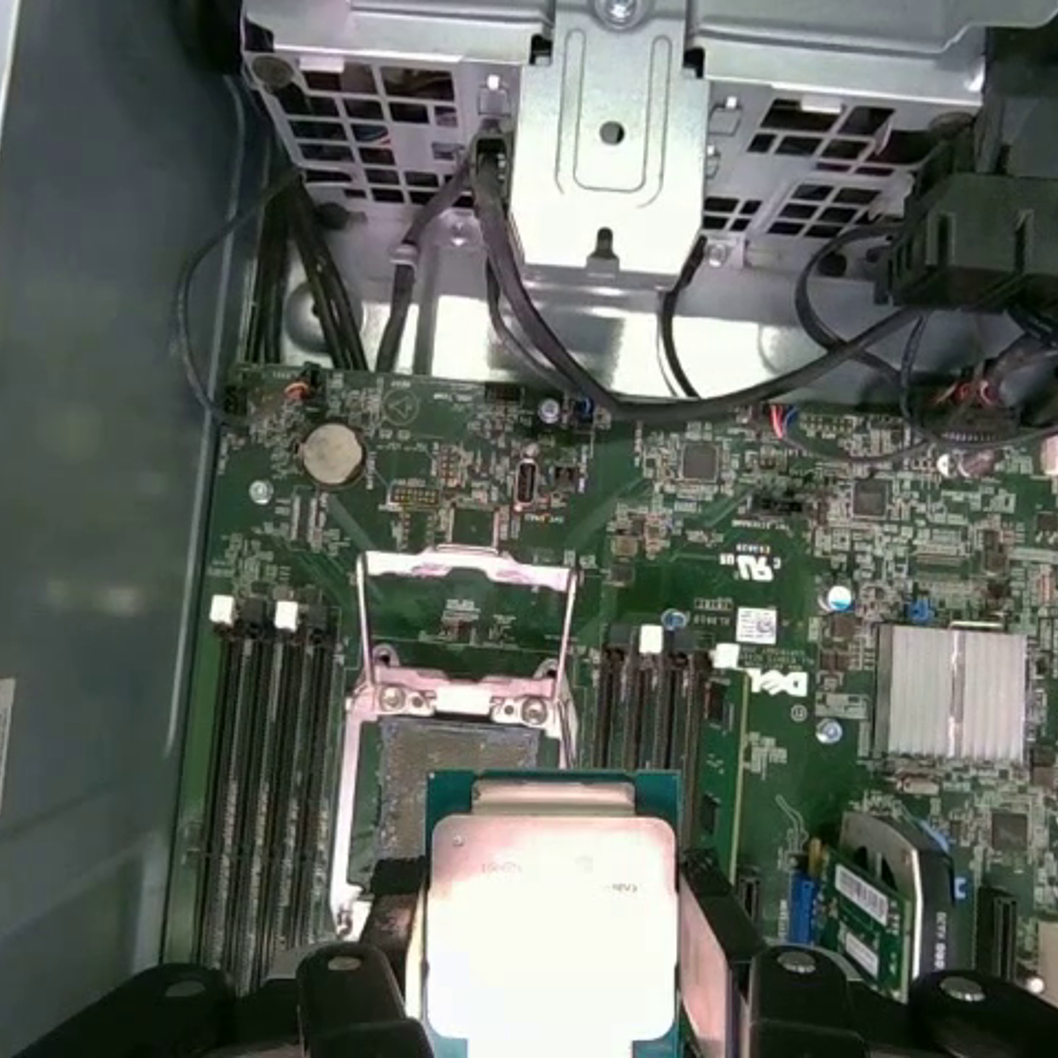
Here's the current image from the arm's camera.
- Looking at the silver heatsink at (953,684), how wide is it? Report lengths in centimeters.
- about 4.7 cm
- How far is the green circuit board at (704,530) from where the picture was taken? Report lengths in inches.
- about 11.5 in
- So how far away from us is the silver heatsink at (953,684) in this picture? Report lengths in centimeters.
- about 27.8 cm
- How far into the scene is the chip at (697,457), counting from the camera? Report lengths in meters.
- about 0.295 m
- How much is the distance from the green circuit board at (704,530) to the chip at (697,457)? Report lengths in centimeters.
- about 2.5 cm
